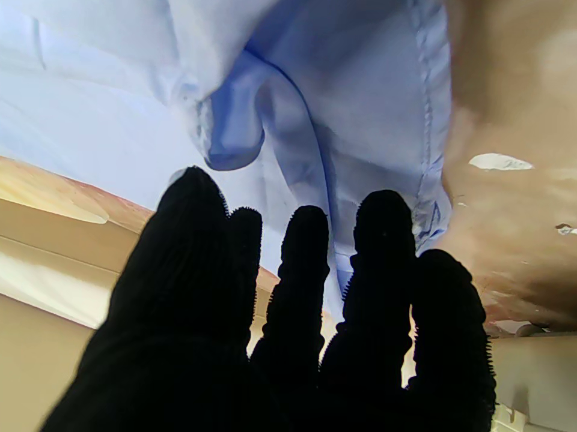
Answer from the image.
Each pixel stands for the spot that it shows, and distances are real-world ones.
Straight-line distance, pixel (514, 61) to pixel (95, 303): 20 in.
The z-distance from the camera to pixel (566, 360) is 6 in.
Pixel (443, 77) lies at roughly 4 in from the camera.
